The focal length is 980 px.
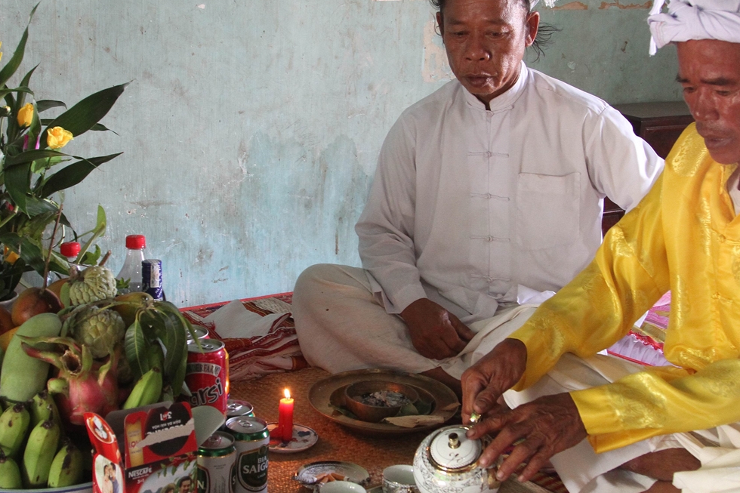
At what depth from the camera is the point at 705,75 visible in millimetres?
1792

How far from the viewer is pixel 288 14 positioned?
12.5 ft

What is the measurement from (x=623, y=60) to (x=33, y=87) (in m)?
2.98

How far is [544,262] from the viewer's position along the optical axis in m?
2.82

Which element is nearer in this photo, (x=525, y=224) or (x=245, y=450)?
(x=245, y=450)

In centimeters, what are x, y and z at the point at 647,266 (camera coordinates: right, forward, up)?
(60, 213, -4)

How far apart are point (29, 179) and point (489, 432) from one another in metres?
1.43

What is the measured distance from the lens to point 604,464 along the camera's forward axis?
1979 millimetres

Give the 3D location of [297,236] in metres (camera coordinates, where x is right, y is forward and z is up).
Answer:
(-0.30, 4.04, 0.04)

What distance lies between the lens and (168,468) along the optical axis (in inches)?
63.0

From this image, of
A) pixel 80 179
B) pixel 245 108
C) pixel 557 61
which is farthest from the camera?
pixel 557 61

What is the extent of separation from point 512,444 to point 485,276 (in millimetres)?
1148

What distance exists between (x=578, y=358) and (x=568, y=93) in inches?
38.6

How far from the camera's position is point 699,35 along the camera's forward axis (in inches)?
70.2

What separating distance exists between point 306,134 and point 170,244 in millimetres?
734

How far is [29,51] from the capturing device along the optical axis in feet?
10.4

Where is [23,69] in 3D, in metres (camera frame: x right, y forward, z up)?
(-1.12, 3.16, 0.57)

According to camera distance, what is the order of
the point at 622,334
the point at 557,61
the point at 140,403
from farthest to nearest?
the point at 557,61 → the point at 622,334 → the point at 140,403

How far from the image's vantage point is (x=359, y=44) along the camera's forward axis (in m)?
4.03

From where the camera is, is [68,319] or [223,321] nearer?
[68,319]

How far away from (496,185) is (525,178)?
0.09m

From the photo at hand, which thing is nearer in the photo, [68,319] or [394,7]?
[68,319]

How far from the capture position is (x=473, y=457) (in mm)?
1748
